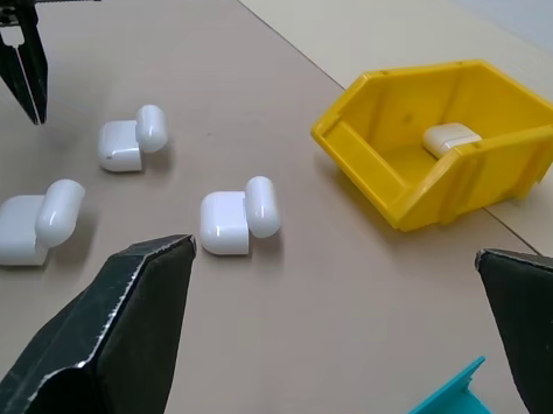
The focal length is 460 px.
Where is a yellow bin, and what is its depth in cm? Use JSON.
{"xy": [453, 167], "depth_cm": 28.3}
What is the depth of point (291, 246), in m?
0.299
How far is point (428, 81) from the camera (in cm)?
37.9
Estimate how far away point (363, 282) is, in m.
0.284
